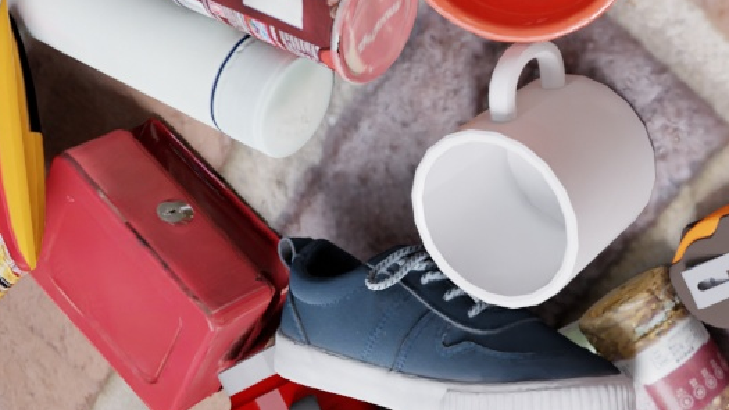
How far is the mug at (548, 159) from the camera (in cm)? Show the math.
Edge pixels: (611, 88), (457, 286)
Physical size ~ 12.5 cm
Apparent size = sqrt((611 - 457)**2 + (286 - 88)**2) = 251 px
Focal length ~ 1270 px
Depth = focal length * physical size / apparent size = 1270 * 12.5 / 251 = 63.2 cm
